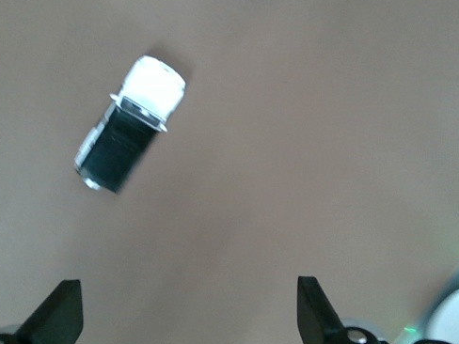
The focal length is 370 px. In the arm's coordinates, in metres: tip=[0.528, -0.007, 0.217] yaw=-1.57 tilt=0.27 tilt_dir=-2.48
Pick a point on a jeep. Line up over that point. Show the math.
Jeep: pixel (130, 123)
Where the gripper would land: (167, 144)
Offset right in the picture ≈ -0.033 m
Offset up in the picture ≈ 0.033 m
Picture right, in the arm's axes = (cos(yaw), sin(yaw)) = (cos(-1.57), sin(-1.57)) = (0.001, -1.000)
Picture up, in the arm's axes = (-sin(yaw), cos(yaw)) = (1.000, 0.001)
Move = offset right × picture right + offset up × picture up = -0.033 × (0.001, -1.000) + 0.033 × (1.000, 0.001) = (0.033, 0.033) m
Goal = tip + move = (0.528, -0.007) + (0.033, 0.033) = (0.561, 0.026) m
Distance to move = √(0.033² + 0.033²) = 0.047 m
Lined up before the move (within 0.02 m)? 0.047 ≥ 0.02, so no
